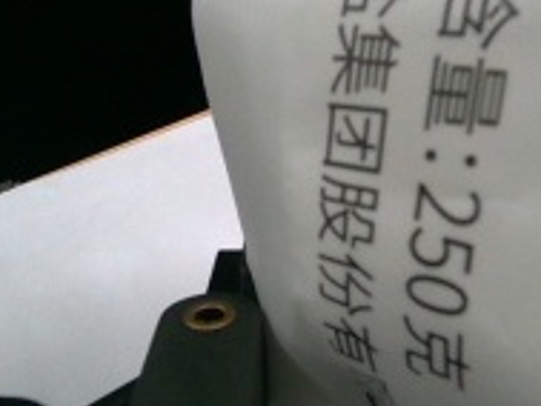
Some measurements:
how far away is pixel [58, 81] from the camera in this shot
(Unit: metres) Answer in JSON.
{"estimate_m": 0.88}
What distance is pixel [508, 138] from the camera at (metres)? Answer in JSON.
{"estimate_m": 0.06}
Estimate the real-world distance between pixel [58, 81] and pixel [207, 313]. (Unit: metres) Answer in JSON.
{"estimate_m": 0.86}
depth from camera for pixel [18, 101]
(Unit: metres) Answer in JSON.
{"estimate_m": 0.88}
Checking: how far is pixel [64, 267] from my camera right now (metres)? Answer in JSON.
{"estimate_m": 0.32}
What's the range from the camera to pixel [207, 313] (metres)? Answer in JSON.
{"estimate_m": 0.08}
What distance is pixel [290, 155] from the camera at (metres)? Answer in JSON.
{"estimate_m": 0.07}
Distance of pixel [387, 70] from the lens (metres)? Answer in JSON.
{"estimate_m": 0.07}
